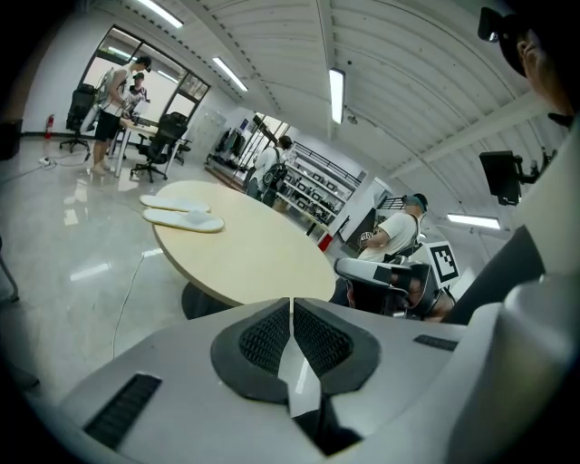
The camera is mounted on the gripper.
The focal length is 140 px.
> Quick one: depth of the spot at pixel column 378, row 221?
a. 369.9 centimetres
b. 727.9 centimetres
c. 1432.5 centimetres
b. 727.9 centimetres
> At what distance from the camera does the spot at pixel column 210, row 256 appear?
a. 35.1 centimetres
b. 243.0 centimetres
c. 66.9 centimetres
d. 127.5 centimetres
a. 35.1 centimetres
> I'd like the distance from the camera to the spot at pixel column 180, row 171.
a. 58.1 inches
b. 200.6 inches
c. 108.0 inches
c. 108.0 inches
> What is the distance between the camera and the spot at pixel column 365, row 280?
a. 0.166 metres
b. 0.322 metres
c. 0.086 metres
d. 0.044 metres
a. 0.166 metres
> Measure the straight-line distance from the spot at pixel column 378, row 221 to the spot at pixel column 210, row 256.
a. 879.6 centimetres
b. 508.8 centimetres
a. 879.6 centimetres
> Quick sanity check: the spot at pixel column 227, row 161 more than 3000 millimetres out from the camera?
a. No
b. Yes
b. Yes
